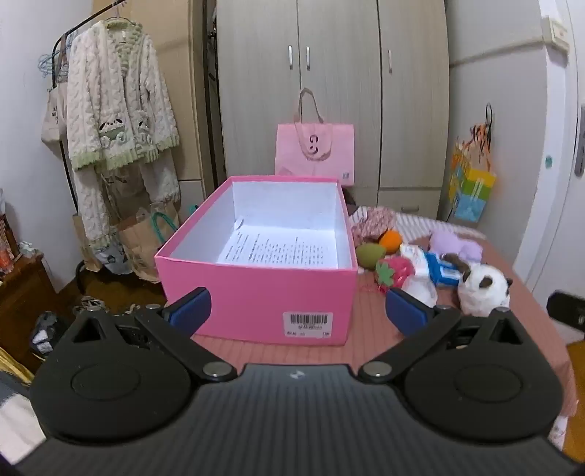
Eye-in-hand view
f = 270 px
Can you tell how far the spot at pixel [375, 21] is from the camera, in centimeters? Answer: The camera is 88.7 cm from the spot at pixel [375, 21].
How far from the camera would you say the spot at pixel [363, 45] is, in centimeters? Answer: It's roughly 94.3 cm from the lens.
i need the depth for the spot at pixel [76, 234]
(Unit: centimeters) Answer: Estimated at 120.2 cm.
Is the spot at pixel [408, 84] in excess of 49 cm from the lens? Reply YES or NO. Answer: YES
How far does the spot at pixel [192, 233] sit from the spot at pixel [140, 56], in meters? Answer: The distance is about 1.078 m.
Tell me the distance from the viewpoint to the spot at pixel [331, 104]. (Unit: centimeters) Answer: Maybe 106.4 cm.
